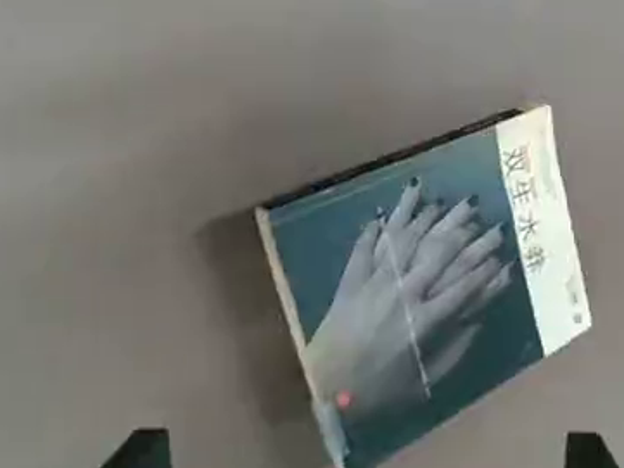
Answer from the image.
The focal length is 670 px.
how far away is point (106, 301) from the camera in this shot
Measure in inches.
Answer: 14 inches
How distant is the book at (422, 287) from point (201, 289)? Measure in inches.
Answer: 5 inches
Camera-to-book at (422, 287) range? Measure in inches.
Answer: 15 inches
Checking: how far is point (484, 304) from my camera right now? Measure in inches.
Answer: 16 inches
